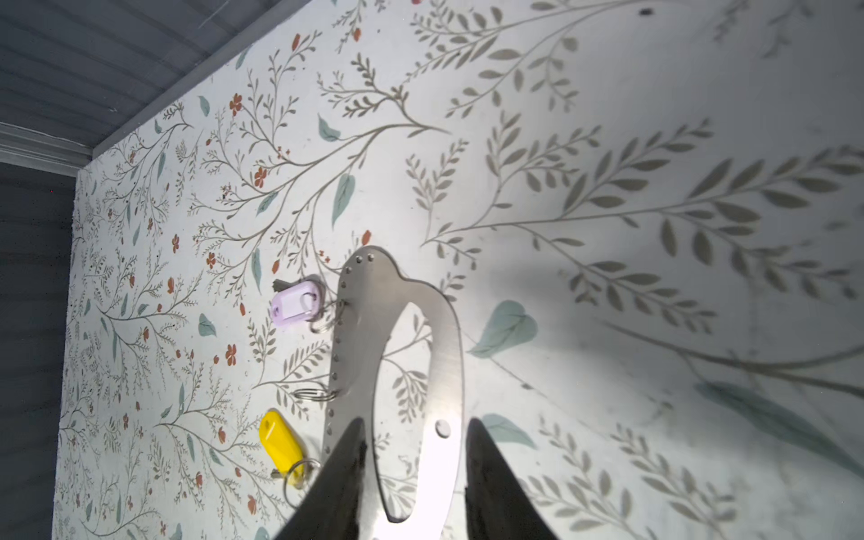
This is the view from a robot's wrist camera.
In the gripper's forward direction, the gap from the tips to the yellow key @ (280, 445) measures 6.3 cm.
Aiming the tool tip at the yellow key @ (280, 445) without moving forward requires 9.0 cm to the left and 9.6 cm down.
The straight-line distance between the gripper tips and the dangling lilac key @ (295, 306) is 13.5 cm.
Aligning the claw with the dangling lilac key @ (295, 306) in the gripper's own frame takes 8.3 cm to the left and 2.4 cm down.
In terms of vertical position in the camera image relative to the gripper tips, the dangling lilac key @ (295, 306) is further up.
